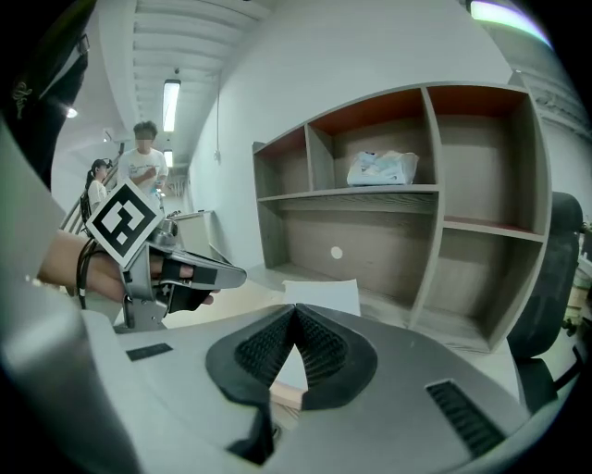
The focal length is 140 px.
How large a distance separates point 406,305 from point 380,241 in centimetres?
21.9

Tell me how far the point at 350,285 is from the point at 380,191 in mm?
258

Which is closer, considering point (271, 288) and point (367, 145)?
point (367, 145)

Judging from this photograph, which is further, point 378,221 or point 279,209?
point 279,209

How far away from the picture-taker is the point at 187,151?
278.8 centimetres

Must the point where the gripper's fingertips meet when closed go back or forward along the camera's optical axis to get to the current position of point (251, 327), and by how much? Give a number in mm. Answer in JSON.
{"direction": "back", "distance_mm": 36}

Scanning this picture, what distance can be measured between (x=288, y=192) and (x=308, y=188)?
12.5 cm

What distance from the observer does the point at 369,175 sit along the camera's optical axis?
0.28 meters

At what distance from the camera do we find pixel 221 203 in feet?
4.66

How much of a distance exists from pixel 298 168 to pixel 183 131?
133.68 inches

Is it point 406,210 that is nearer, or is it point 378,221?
point 406,210

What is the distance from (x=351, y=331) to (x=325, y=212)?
0.49m

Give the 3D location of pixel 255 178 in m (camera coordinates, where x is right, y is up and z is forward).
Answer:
(-0.175, 0.260, 0.579)

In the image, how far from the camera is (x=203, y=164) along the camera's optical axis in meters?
1.76

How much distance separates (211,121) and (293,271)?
2.07m

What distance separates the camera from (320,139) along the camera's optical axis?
0.38m

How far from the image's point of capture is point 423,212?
0.28m

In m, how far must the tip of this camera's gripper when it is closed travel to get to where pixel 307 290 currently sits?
0.31

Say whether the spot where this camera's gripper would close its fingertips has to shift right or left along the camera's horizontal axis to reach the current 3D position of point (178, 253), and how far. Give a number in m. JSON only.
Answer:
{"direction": "left", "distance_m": 0.117}

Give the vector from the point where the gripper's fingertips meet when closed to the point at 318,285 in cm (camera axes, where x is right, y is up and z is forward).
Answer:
(7.7, -9.3, 29.5)

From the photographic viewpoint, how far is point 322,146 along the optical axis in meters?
0.39

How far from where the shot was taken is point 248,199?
0.96 metres

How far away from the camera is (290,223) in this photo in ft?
2.20

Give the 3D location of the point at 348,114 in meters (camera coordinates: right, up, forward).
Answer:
(0.138, 0.320, 0.282)

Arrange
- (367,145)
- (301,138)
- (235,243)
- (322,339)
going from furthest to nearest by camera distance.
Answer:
(235,243) → (301,138) → (367,145) → (322,339)

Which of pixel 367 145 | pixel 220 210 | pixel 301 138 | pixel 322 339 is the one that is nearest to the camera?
pixel 322 339

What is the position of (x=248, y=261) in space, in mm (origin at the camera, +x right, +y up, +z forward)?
(-415, -218, 1192)
